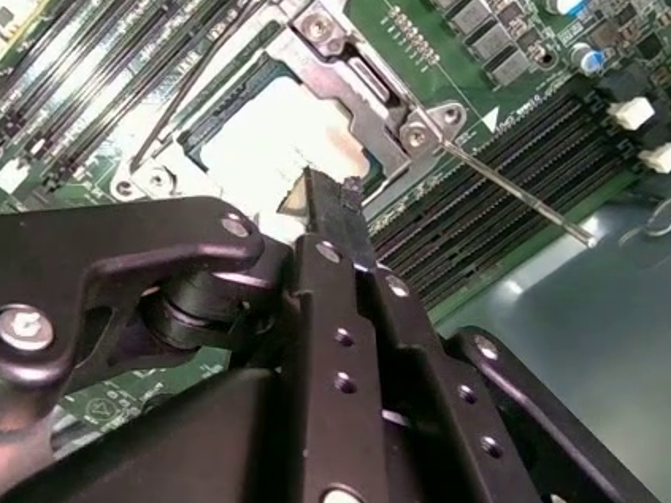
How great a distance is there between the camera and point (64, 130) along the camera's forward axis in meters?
0.19

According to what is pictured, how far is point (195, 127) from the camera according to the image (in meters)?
0.19

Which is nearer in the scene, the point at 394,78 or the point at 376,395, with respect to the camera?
the point at 376,395

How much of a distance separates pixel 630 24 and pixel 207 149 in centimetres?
13.3

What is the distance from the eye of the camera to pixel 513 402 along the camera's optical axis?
4.35 inches

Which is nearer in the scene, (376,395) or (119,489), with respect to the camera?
(119,489)

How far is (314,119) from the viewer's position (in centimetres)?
19.3

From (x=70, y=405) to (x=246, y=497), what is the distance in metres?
0.21

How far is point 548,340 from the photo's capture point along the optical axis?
210 millimetres

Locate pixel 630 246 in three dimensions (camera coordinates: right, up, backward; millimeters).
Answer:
(96, 2, -215)

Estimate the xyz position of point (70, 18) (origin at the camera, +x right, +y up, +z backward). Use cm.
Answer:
(-7.7, 6.8, -17.4)

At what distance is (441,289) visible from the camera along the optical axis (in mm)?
235

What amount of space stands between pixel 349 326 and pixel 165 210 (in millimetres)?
37

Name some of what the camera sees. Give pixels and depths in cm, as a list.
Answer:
- thin metal locking lever (513, 195): 21.9 cm

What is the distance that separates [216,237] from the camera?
4.15 inches

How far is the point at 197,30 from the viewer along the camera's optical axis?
18.1 centimetres

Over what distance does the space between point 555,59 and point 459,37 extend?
0.03m

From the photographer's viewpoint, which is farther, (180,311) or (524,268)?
(524,268)
